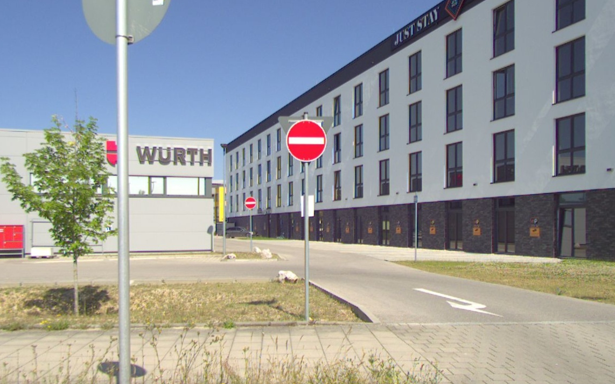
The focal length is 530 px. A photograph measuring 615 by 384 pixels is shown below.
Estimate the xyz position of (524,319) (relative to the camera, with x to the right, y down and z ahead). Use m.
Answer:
(3.04, 1.73, 7.57)

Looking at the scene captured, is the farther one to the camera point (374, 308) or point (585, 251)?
point (585, 251)

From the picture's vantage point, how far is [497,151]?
1131 inches

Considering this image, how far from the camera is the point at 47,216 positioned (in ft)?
37.9

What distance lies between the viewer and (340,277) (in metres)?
16.8

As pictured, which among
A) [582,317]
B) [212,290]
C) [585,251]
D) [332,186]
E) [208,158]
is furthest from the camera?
[332,186]

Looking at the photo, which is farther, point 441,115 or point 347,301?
point 441,115

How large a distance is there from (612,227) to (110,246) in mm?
24584

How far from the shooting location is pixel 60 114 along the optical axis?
11.8 m

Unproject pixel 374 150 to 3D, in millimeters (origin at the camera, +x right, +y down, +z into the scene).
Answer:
(4982, -2970, 40843)

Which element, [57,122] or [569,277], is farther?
[569,277]

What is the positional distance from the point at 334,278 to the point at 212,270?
230 inches

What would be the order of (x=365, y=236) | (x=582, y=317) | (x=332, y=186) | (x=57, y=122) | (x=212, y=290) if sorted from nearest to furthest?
(x=582, y=317) < (x=57, y=122) < (x=212, y=290) < (x=365, y=236) < (x=332, y=186)

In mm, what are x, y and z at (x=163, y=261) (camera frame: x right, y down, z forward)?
(-6545, 3066, 23954)

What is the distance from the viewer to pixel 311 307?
8942mm

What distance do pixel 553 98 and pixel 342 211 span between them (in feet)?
75.2

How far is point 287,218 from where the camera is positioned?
194 ft

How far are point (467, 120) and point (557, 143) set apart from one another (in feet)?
21.3

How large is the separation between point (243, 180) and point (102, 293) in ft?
211

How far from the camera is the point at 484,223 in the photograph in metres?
29.1

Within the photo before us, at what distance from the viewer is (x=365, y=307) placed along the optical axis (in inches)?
322

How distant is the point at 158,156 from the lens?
30.8 metres

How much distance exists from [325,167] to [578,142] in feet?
89.3
